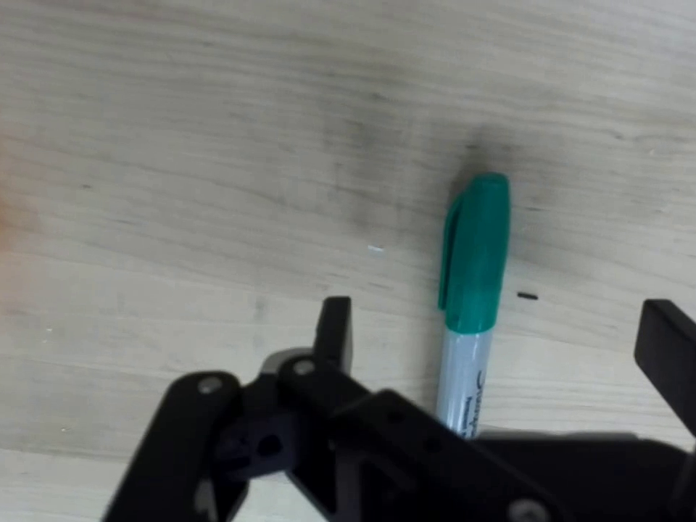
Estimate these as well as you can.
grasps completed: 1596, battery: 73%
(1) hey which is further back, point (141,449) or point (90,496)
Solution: point (90,496)
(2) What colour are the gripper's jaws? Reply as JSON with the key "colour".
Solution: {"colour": "black"}
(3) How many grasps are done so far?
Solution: 1596 grasps have been completed so far.
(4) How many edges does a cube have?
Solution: A cube has 12 edges.
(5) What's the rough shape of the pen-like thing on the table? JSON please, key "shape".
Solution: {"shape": "long cylinder"}
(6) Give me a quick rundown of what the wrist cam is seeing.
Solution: A marker with a green cap and a pale grey barrel lies on a light wood-grain surface, between the black jaws of a gripper. The gripper covers the lower end of the barrel. There are a few tiny specks on the surface and a blurry orange patch at the left edge.
